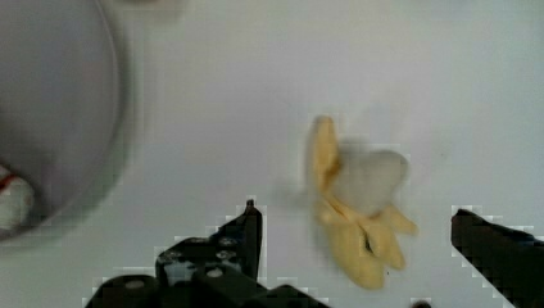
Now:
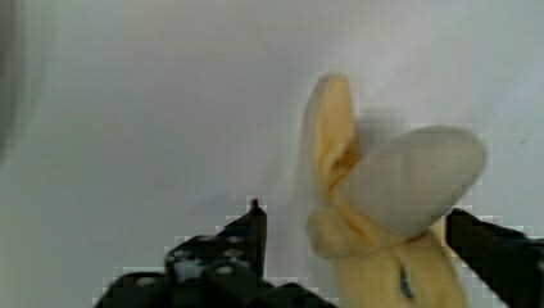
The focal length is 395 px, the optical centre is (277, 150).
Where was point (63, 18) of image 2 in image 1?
[147, 65]
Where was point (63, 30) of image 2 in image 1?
[147, 72]
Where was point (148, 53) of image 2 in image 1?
[196, 84]
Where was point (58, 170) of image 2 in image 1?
[145, 153]
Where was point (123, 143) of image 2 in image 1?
[183, 136]
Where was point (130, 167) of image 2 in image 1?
[187, 150]
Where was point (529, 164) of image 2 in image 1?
[419, 143]
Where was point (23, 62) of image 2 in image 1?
[124, 91]
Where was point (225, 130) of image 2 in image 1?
[242, 127]
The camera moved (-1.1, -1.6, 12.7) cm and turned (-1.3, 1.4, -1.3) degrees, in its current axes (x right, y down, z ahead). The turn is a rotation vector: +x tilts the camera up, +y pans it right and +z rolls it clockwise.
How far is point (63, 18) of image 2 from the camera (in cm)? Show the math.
Match in image 1: (147, 65)
Lens distortion: small
With the camera's turn undone = (147, 65) rotated by (1.3, -1.4, 1.3) degrees = (138, 52)
Shift in x = 138 - 63 = 75 px
Pixels from centre = 138 - 277 = -139 px
Depth = (focal length * move right - pixels from centre * move ahead) / shift = (395 * (-1.1) - (-139) * 12.7) / 75 = (-434.5 - (-1765.3)) / 75 = 1330.8 / 75 = 17.7 cm
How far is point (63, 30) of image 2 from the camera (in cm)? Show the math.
Match in image 1: (147, 72)
Lens distortion: small
With the camera's turn undone = (147, 72) rotated by (1.3, -1.4, 1.3) degrees = (137, 59)
Shift in x = 137 - 63 = 74 px
Pixels from centre = 137 - 277 = -140 px
Depth = (focal length * move right - pixels from centre * move ahead) / shift = (395 * (-1.1) - (-140) * 12.7) / 74 = (-434.5 - (-1778)) / 74 = 1343.5 / 74 = 18.2 cm
